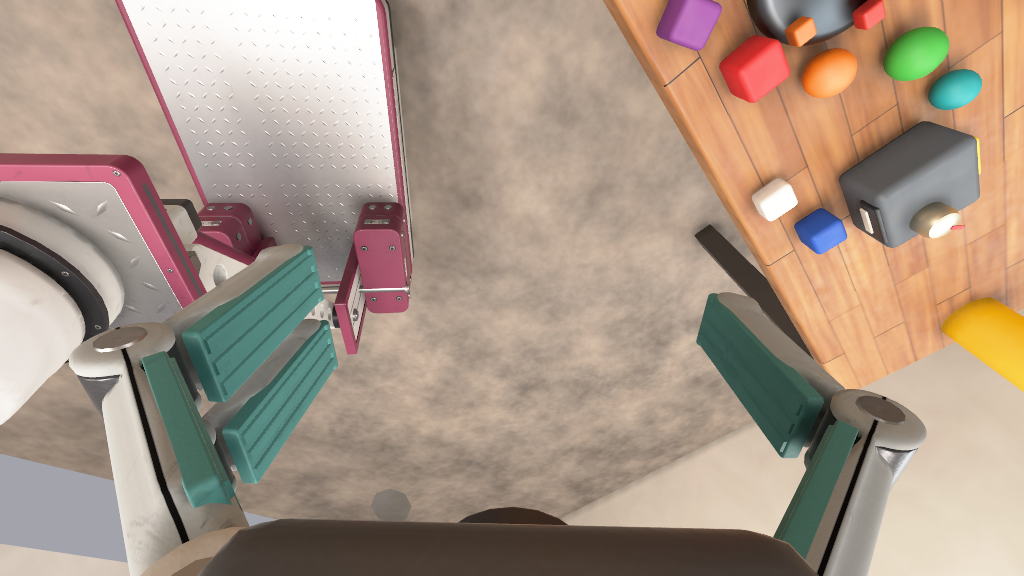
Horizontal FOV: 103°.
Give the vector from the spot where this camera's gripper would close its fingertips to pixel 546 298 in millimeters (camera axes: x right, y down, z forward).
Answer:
(151, 38, 1682)

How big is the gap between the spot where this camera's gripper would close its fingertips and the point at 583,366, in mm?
2082

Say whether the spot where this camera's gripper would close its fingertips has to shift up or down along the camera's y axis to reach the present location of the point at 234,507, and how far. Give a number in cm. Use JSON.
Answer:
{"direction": "down", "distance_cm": 2.1}

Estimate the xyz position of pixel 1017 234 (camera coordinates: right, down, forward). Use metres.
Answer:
(1.033, -0.109, 0.841)

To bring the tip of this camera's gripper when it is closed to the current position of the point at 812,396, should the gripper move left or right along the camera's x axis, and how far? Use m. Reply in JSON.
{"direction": "right", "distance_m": 0.063}

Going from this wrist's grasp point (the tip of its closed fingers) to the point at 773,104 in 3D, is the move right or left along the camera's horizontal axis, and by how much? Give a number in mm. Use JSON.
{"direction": "right", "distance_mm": 381}

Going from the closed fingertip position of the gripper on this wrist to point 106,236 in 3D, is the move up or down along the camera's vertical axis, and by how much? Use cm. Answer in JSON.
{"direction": "up", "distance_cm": 5.4}

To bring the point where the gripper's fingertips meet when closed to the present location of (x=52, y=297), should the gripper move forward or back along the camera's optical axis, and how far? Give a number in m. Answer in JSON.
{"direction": "forward", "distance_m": 0.199}

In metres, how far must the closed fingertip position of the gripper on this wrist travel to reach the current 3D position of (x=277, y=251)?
0.071

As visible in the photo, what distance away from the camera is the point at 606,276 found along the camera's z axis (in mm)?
1784

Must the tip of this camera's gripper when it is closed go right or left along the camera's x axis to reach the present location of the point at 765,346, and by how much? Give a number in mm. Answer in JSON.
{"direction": "right", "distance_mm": 63}

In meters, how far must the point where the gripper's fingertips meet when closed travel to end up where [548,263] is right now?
1.576

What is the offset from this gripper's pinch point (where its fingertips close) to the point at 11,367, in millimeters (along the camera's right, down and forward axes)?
(-373, 51, 174)

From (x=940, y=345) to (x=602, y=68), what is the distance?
1.182m

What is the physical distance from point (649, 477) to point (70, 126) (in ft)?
11.242

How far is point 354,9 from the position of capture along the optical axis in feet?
2.947

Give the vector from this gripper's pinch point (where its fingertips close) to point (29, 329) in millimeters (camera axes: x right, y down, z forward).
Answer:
(-371, 24, 183)

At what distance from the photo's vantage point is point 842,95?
60.6cm

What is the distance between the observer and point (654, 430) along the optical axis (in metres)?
2.640

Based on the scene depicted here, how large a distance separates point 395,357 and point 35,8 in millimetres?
1490
